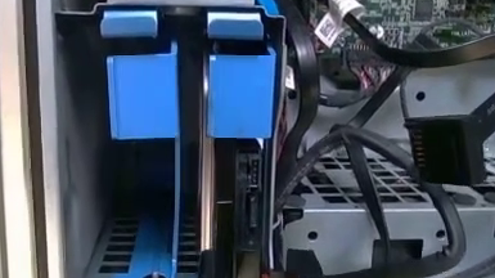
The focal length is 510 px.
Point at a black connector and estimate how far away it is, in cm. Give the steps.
Location: (449, 142)
Edge pixels: (412, 152), (482, 149)
Span in pixels = √((482 - 412)² + (152 - 149)²) = 70 px
Physical span ≈ 1.5 cm
Depth = focal length × physical span / span in pixels = 510 × 1.5 / 70 = 10.9 cm
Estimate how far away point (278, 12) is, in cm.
19.9
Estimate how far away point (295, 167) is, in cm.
21.5
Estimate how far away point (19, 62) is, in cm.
30.3
